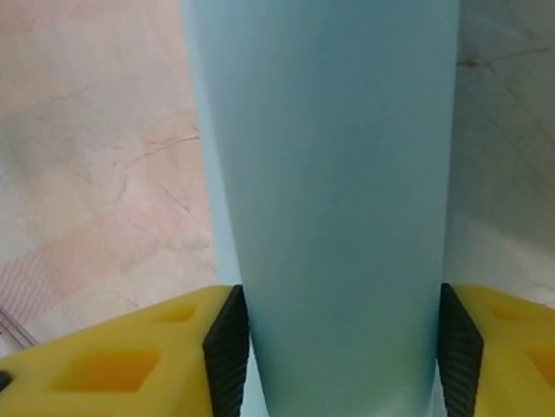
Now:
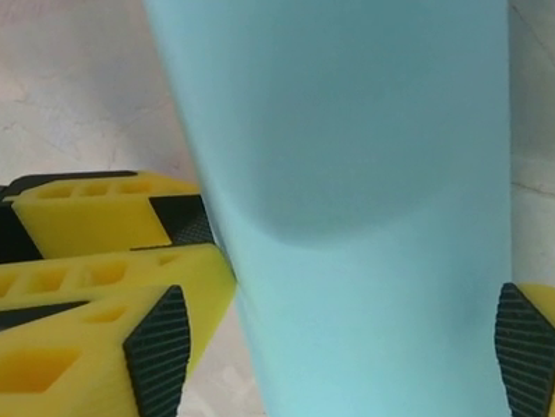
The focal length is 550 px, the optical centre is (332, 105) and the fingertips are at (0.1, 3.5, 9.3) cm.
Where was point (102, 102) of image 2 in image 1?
[115, 129]
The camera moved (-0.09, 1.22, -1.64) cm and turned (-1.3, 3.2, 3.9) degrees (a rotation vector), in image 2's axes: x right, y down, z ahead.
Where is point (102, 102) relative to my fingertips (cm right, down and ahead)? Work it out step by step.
Same point in image 1: (115, 129)
Lens distortion: small
Corrected for the turn = (115, 129) rotated by (1.3, -3.2, -3.9) degrees = (81, 133)
Parallax in y = 133 - 102 = 31 px
Pixels from centre = 133 - 105 = 28 px
Depth = (focal length * move down - pixels from centre * move ahead) / parallax = (550 * 1.22 - 28 * (-1.64)) / 31 = (671 - (-45.92)) / 31 = 716.92 / 31 = 23.1 cm
Right of the camera = (x - centre x) * depth / focal length = (102 - 332) * 23.1 / 550 = -9.7 cm
Down from the camera = (y - centre y) * depth / focal length = (102 - 105) * 23.1 / 550 = -0.1 cm
From the fingertips = (right, down, depth) - fingertips = (-9.7, -0.1, 23.1) - (0.1, 3.5, 9.3) = (-9.8, -3.6, 13.8) cm
Between the fingers? no
